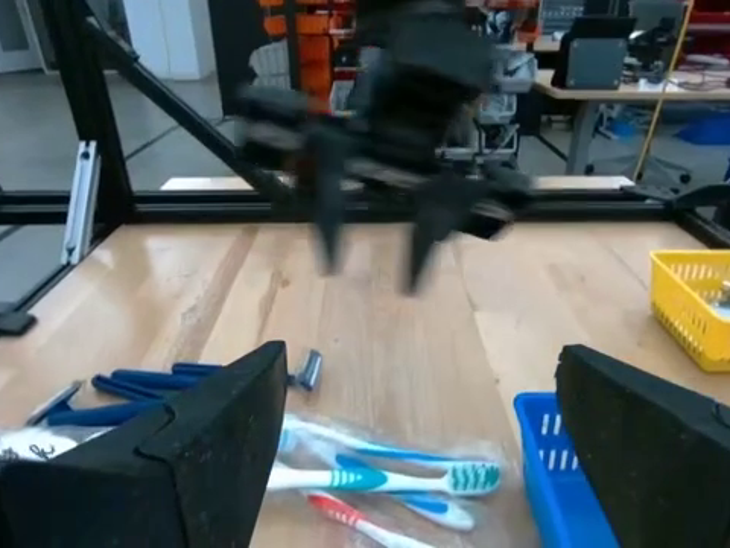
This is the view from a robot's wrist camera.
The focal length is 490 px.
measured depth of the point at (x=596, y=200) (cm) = 65.2
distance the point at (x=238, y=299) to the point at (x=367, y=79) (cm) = 26.0
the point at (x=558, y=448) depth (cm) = 28.4
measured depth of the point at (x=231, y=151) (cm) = 58.6
